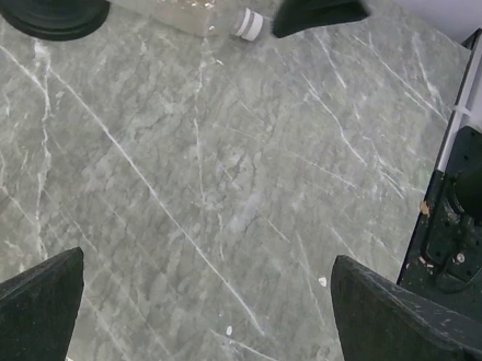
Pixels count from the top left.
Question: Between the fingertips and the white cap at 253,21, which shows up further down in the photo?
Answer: the fingertips

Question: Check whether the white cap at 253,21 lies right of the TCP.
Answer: yes

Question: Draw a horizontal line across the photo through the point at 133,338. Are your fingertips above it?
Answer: yes

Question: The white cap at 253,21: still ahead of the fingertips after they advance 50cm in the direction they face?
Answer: no

